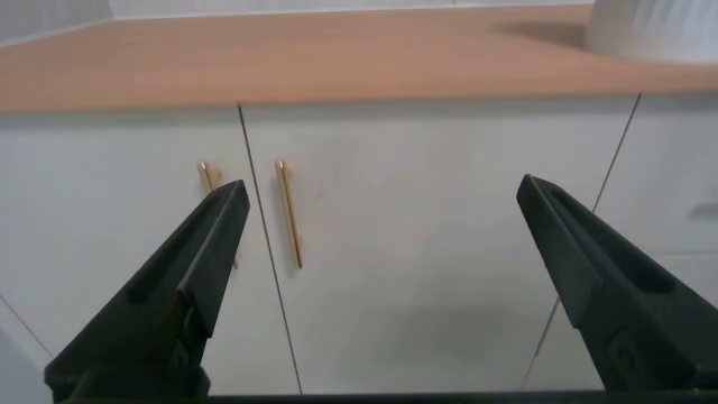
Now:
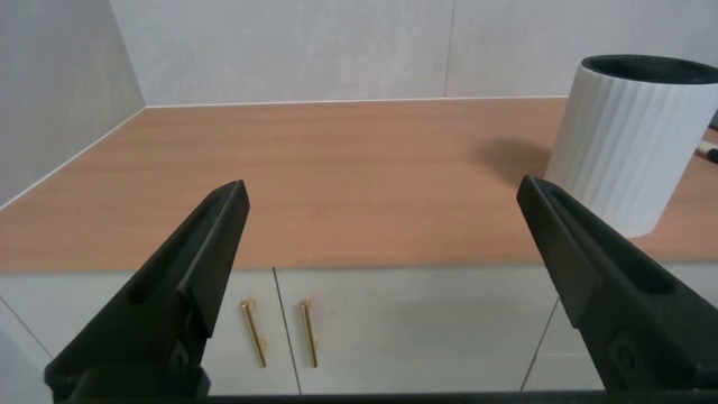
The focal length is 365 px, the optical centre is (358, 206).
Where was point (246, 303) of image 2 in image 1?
[206, 165]
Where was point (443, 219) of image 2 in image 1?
[463, 59]
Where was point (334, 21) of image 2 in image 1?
out of view
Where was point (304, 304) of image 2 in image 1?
[281, 166]
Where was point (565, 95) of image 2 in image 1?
[592, 3]
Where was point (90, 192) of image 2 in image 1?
[21, 59]
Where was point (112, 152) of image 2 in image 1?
[63, 40]
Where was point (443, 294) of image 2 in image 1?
[465, 152]
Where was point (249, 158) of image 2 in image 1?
[223, 37]
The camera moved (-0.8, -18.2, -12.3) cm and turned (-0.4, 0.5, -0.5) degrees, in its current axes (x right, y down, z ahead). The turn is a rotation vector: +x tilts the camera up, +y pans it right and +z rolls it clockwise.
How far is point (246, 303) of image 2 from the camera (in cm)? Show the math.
In image 1: (206, 165)
Lens distortion: small
Without the rotation = (206, 165) rotated by (0.4, -0.5, 0.5) degrees = (202, 161)
Disparity in y = 161 - 303 = -142 px
Pixels from centre = 161 - 206 = -45 px
Depth = (focal length · move down - pixels from centre · move ahead) / disparity = (365 · (-18.2) - (-45) · (-12.3)) / (-142) = (-6643 - 553.5) / (-142) = -7196.5 / (-142) = 50.7 cm
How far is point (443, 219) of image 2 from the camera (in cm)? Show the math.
In image 1: (463, 59)
Lens distortion: small
Without the rotation = (463, 59) rotated by (0.4, -0.5, 0.5) degrees = (461, 57)
Disparity in y = 57 - 219 = -162 px
Pixels from centre = 57 - 206 = -149 px
Depth = (focal length · move down - pixels from centre · move ahead) / disparity = (365 · (-18.2) - (-149) · (-12.3)) / (-162) = (-6643 - 1832.7) / (-162) = -8475.7 / (-162) = 52.3 cm
